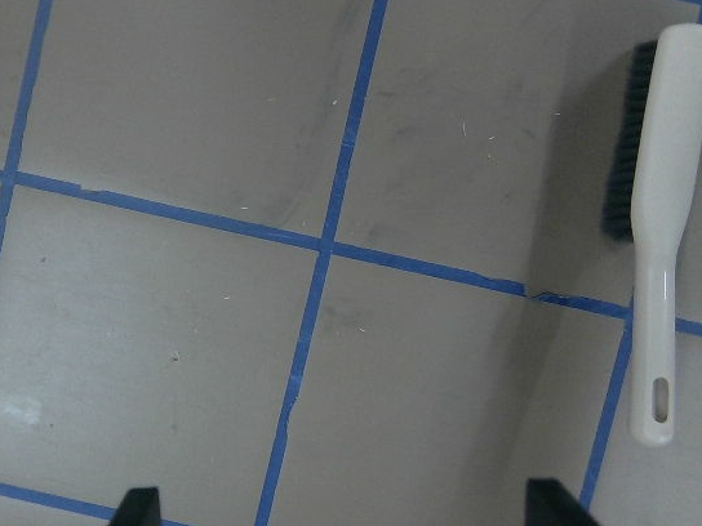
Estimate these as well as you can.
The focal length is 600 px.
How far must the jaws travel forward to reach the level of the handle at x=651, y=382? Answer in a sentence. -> The approach depth from the fingertips to the handle at x=651, y=382 is about 210 mm.
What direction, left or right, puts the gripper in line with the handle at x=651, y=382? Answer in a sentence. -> In the photo, the handle at x=651, y=382 is found to the right of the gripper.
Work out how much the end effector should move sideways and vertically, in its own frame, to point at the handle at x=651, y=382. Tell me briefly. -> Move 207 mm right and 26 mm down.
